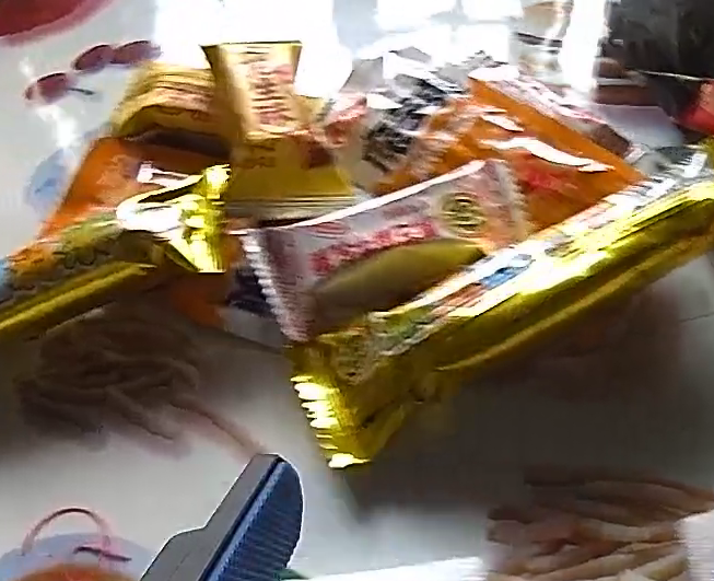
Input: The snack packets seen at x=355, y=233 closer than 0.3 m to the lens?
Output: yes
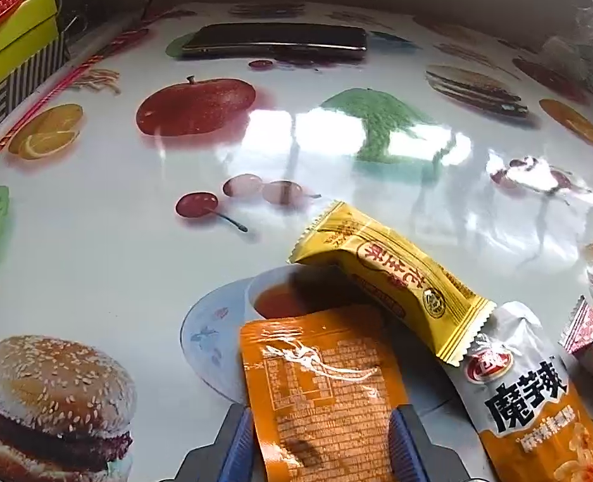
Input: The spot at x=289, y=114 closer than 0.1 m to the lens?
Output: no
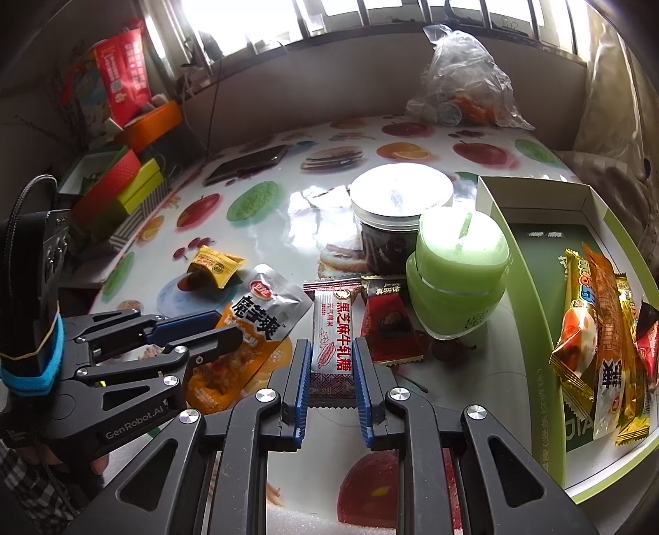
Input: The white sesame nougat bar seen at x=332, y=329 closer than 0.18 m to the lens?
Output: yes
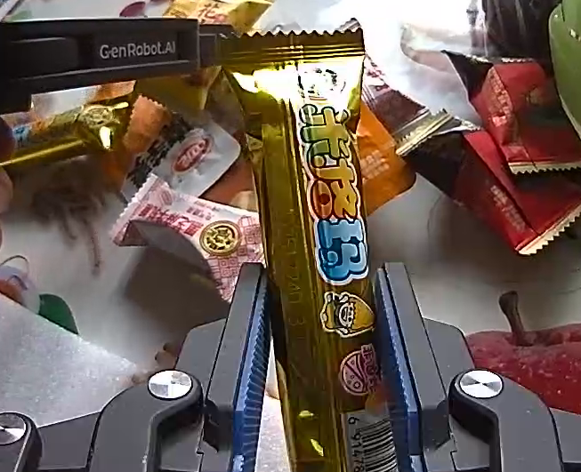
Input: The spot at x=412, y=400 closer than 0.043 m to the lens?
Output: no
